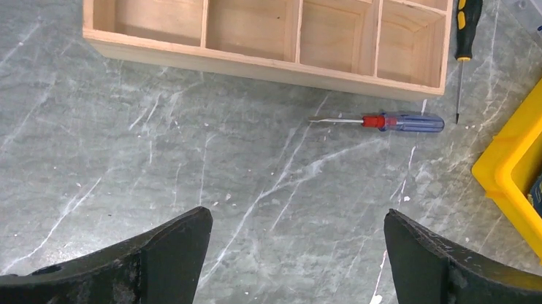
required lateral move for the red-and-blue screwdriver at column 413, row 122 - right
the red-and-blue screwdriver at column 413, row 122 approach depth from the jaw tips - 0.187 meters
